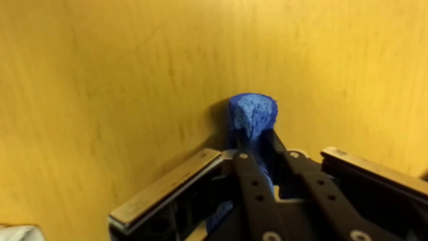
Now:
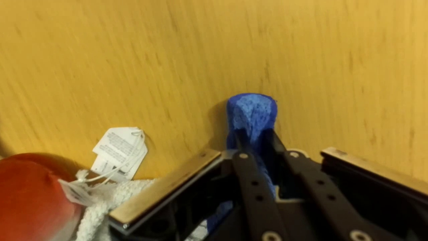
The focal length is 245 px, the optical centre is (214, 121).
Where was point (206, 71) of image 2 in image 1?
[33, 122]
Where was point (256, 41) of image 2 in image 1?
[87, 99]
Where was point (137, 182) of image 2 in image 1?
out of view
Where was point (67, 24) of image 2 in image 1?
out of view
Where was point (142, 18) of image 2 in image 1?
out of view
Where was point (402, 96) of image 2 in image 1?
hidden
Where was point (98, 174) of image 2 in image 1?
out of view
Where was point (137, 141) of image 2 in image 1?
out of view
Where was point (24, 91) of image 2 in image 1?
out of view
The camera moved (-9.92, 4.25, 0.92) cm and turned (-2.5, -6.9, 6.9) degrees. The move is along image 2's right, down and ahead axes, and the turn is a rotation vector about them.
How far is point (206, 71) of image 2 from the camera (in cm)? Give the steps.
In image 1: (33, 122)
Lens distortion: small
Without the rotation = (33, 122) rotated by (2.5, 6.9, -6.9) degrees = (76, 130)
Shift in x = 76 - 206 = -130 px
Pixels from centre = 76 - 214 = -138 px
Depth = (focal length × move right - pixels from centre × move ahead) / shift = (245 × (-9.92) - (-138) × 0.92) / (-130) = (-2430.4 - (-126.96)) / (-130) = -2303.44 / (-130) = 17.7 cm
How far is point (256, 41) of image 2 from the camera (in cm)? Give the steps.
In image 1: (87, 99)
Lens distortion: small
Without the rotation = (87, 99) rotated by (2.5, 6.9, -6.9) degrees = (120, 103)
Shift in x = 120 - 256 = -136 px
Pixels from centre = 120 - 214 = -94 px
Depth = (focal length × move right - pixels from centre × move ahead) / shift = (245 × (-9.92) - (-94) × 0.92) / (-136) = (-2430.4 - (-86.48)) / (-136) = -2343.92 / (-136) = 17.2 cm
